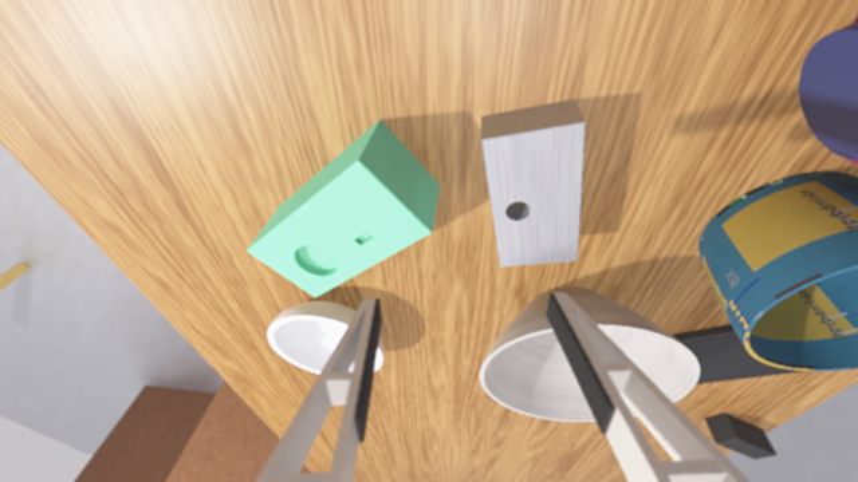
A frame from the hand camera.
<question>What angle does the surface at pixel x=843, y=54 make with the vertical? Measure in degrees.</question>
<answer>0°</answer>
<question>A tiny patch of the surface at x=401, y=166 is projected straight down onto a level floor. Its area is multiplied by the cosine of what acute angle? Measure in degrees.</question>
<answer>90°</answer>
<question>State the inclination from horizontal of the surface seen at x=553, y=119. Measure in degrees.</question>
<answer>90°</answer>
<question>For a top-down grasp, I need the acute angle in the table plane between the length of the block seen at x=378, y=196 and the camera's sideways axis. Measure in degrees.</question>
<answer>40°</answer>
